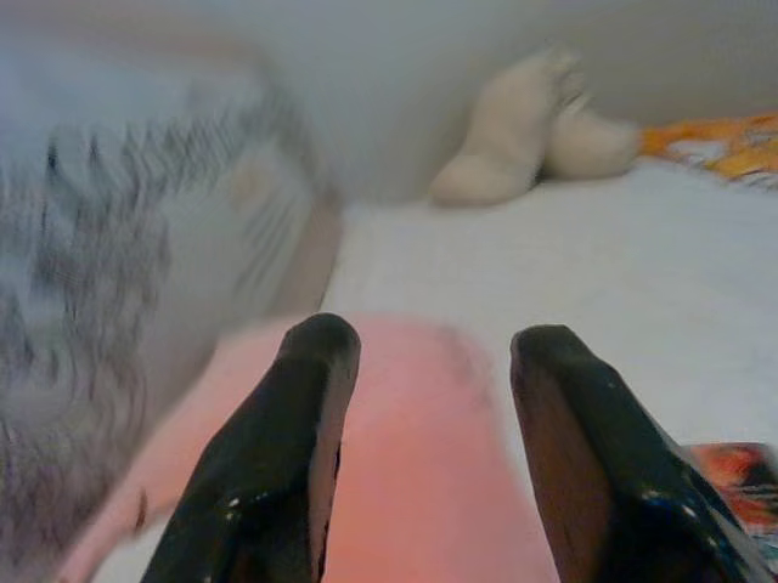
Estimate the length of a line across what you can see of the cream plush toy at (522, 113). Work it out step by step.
Physical span ~ 23.5 cm
Opposite edges: (512, 68), (537, 174)
Span in the image = sqrt((537 - 512)**2 + (174 - 68)**2) = 109 px
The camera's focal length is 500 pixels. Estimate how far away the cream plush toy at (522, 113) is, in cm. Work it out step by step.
Distance from the camera = focal length * physical span / span in the image = 500 * 23.5 / 109 = 107.8 cm
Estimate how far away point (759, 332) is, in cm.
49.8
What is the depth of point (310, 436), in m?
0.065
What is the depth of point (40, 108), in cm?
36.9
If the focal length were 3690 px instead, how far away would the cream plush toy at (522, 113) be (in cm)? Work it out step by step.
Distance from the camera = focal length * physical span / span in the image = 3690 * 23.5 / 109 = 795.6 cm
